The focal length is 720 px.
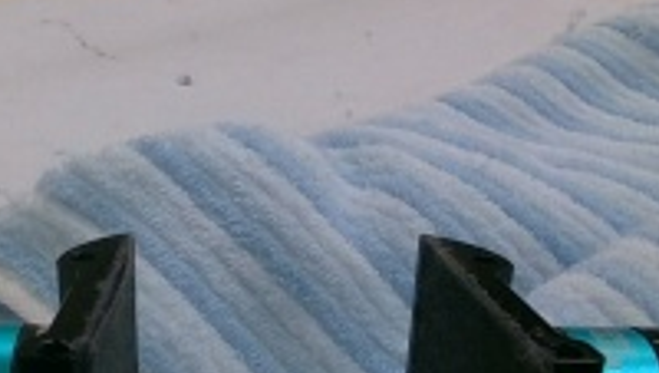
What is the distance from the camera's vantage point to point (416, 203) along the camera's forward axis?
19.0cm

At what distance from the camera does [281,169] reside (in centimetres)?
16.8

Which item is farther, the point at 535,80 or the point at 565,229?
the point at 535,80

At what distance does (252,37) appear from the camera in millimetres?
289

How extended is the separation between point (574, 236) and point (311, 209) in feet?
0.233

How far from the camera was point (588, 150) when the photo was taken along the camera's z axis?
22.6cm

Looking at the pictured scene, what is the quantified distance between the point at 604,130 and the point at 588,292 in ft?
0.262

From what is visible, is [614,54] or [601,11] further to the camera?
[601,11]

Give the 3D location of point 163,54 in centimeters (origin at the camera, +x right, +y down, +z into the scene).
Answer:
(-6.4, -5.0, 27.1)

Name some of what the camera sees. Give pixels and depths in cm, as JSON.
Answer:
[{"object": "towel", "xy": [433, 196], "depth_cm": 19.2}]

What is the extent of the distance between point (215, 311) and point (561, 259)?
0.090 meters

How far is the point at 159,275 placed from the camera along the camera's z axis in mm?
149

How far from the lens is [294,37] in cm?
29.4

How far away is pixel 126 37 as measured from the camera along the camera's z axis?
27.6cm

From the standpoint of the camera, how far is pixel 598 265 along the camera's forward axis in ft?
0.589

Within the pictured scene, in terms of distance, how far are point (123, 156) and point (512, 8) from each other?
234mm

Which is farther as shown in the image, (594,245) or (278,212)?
(594,245)

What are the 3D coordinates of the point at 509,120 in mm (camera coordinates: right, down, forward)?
(53, -19, 233)
